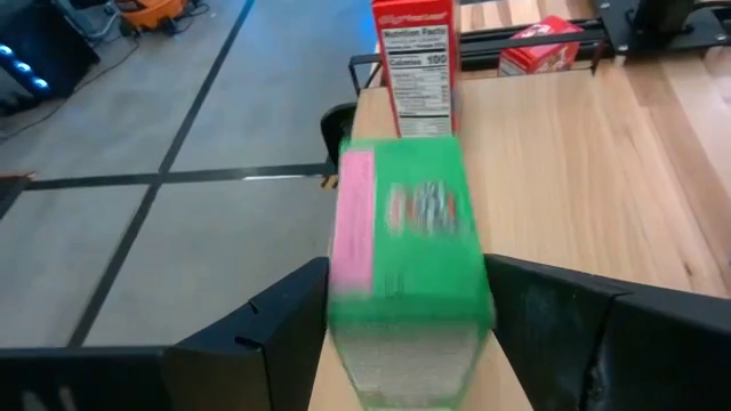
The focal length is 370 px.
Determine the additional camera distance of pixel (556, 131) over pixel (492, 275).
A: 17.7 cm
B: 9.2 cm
A
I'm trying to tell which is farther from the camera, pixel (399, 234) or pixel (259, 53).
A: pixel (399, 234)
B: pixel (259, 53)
B
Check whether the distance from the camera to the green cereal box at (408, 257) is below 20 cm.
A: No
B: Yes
B
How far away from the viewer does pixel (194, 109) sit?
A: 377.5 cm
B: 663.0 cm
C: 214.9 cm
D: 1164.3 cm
C
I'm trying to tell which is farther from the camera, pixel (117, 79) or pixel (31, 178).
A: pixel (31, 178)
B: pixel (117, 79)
B
